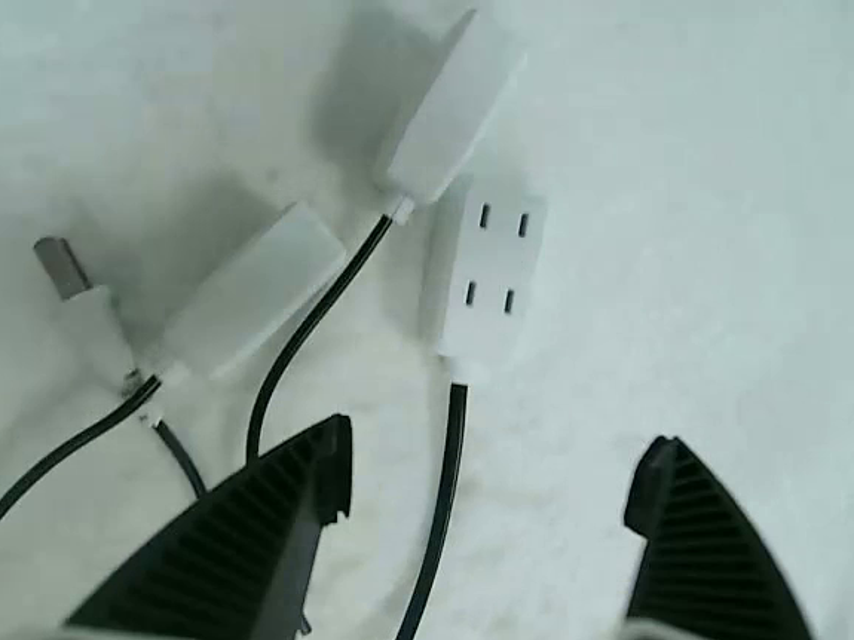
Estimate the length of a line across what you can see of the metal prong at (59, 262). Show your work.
True span ≈ 1.8 cm
Edges: (46, 238), (78, 295)
Apparent span = sqrt((78 - 46)^2 + (295 - 238)^2) = 65 px
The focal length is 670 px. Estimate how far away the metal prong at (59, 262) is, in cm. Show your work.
Depth = focal length * true span / apparent span = 670 * 1.8 / 65 = 18.6 cm
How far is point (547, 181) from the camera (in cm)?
23.6
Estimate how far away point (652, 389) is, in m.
0.241
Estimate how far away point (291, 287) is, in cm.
19.3
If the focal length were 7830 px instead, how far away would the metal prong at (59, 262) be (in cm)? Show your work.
Depth = focal length * true span / apparent span = 7830 * 1.8 / 65 = 216.8 cm
